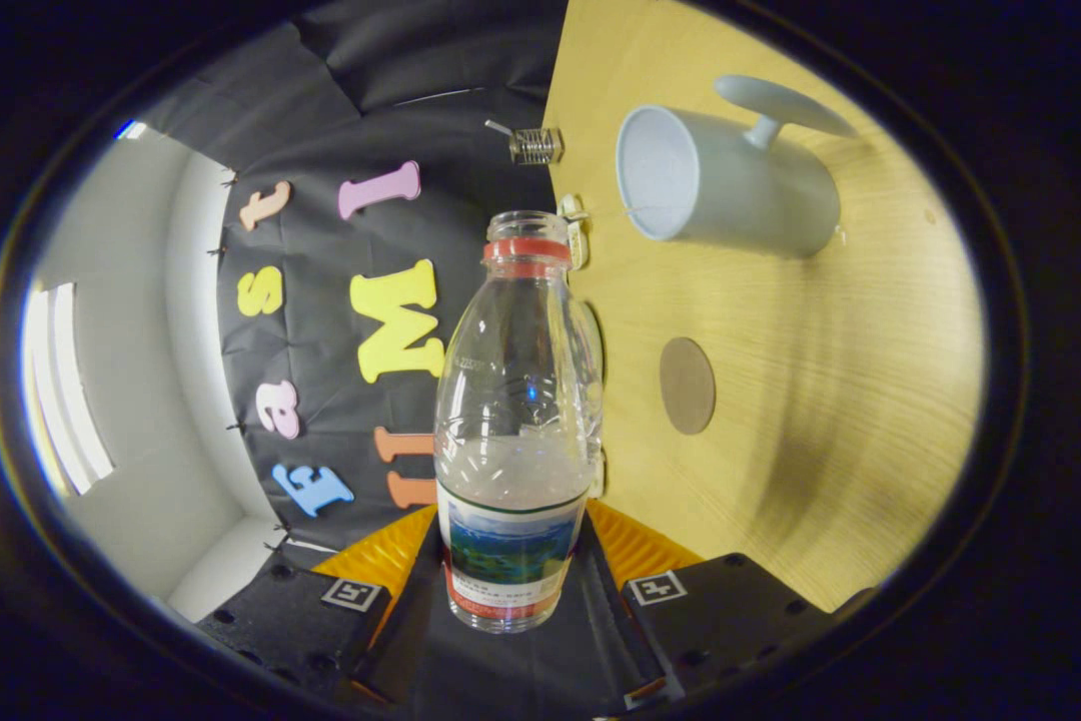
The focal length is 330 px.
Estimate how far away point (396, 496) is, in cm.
97.1
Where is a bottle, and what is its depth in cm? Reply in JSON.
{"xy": [519, 389], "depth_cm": 9.2}
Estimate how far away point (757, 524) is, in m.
0.164
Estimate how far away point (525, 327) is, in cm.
9.3
